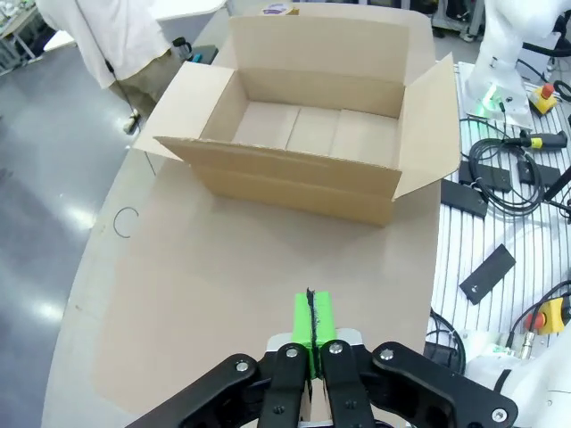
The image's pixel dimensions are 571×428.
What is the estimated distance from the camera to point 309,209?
58.0cm

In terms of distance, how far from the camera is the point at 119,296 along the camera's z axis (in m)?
0.589

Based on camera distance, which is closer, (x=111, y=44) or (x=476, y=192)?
(x=476, y=192)

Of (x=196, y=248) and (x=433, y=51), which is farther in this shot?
(x=433, y=51)

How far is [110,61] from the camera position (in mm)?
976

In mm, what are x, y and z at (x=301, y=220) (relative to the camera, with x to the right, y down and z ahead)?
(33, 6, 589)

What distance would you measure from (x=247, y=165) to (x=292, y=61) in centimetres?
27.9

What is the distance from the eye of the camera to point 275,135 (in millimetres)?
678

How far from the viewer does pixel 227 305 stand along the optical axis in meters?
0.548

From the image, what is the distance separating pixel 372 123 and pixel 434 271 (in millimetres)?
332

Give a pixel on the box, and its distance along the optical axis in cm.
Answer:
[312,135], 66.2 cm

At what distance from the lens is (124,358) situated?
0.535m

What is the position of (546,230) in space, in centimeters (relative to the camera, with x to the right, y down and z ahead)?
(66.8, 3.4, 62.6)

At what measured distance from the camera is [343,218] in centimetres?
57.1

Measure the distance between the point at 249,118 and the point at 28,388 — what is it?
2215mm

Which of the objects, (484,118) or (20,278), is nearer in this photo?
(484,118)

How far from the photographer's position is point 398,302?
1.642 ft

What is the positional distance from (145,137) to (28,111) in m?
3.493
